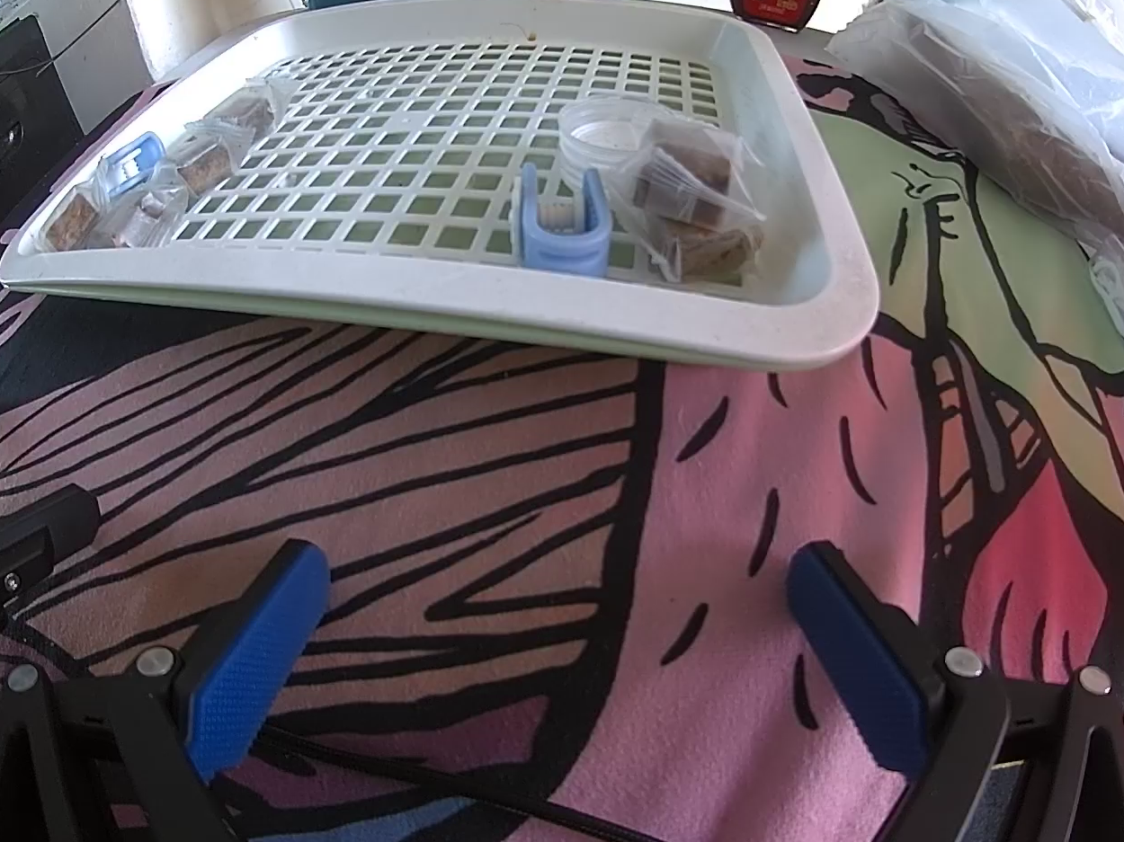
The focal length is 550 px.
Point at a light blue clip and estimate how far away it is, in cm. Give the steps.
Location: (553, 242)
Endpoints: (514, 214), (612, 225)
Span in the image = √((612 − 514)² + (225 − 214)²) = 99 px
True span ≈ 2.4 cm
Distance from the camera = focal length × true span / span in the image = 550 × 2.4 / 99 = 13.3 cm
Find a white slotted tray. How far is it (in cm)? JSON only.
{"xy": [373, 209], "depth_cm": 16.9}
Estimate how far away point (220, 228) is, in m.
0.168
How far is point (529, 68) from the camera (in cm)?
24.1
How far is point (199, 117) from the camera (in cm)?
23.2
